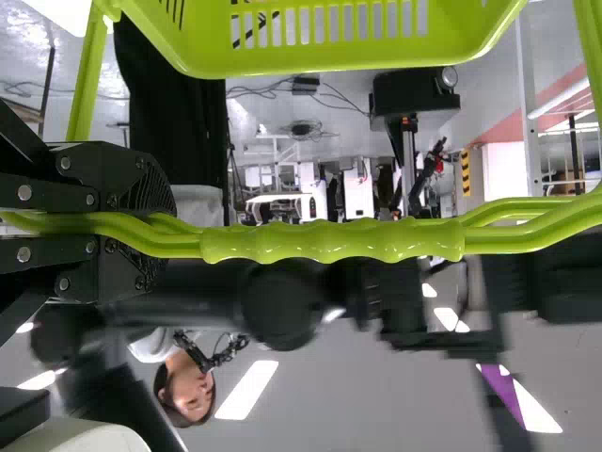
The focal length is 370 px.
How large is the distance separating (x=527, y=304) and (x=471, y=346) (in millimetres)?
48

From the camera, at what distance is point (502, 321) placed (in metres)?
0.26

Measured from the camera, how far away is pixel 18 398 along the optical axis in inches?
7.21

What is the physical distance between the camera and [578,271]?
228mm

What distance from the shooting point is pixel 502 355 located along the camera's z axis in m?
0.26

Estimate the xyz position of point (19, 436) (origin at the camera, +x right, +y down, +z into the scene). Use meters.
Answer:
(-0.135, 0.103, 0.176)

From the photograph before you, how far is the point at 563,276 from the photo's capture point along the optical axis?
232mm

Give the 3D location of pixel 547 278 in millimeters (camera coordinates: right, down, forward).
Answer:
(160, 36, 236)

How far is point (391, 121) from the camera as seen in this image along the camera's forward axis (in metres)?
2.76

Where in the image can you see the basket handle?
[329,242]

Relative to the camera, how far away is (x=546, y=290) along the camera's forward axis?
236 mm

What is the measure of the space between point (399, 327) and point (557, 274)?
11.1 cm

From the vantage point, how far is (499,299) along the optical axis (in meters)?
0.26
